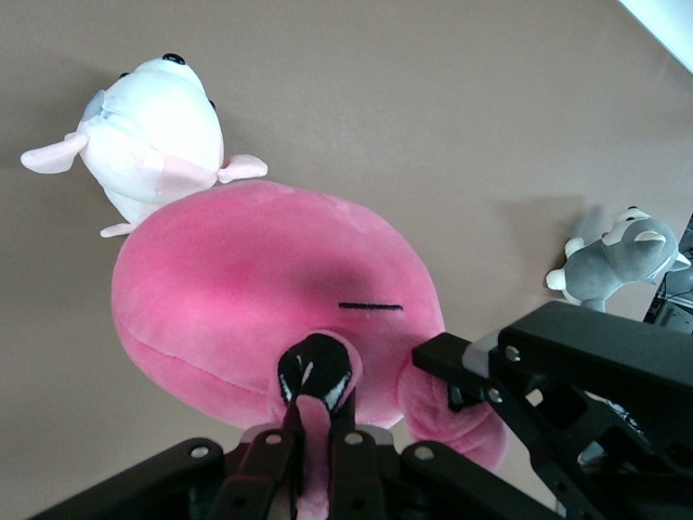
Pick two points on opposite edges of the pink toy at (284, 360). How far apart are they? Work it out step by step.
Real size ≈ 12.1 cm
Edge pixels: (193, 406), (432, 287)
Size in pixels = √((432 − 193)² + (406 − 287)²) = 267 px
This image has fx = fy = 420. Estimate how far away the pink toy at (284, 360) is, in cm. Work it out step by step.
Depth = focal length × real size / size in pixels = 420 × 12.1 / 267 = 19.0 cm
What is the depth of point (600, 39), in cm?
67.5
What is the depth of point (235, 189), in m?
0.20
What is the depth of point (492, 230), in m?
0.69
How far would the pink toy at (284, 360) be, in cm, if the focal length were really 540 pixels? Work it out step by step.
Depth = focal length × real size / size in pixels = 540 × 12.1 / 267 = 24.5 cm
